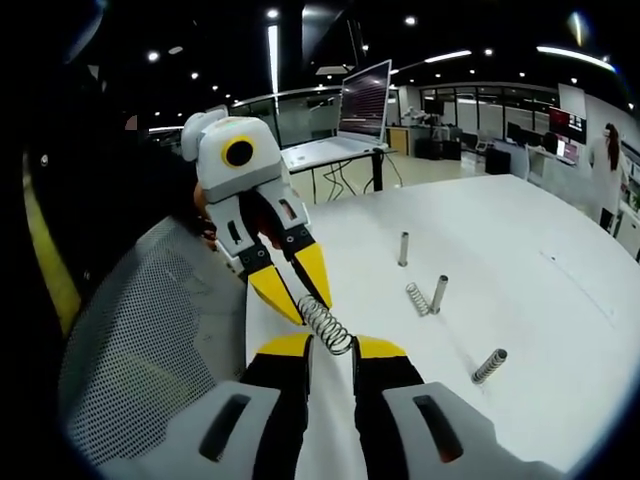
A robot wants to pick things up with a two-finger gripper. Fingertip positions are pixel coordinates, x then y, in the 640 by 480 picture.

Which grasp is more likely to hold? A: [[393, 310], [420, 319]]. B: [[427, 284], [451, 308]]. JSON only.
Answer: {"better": "B", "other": "misses"}

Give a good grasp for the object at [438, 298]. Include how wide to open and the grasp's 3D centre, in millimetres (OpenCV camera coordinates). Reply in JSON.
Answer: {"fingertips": [[426, 292], [451, 300]], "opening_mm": 34, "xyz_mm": [136, 63, 231]}

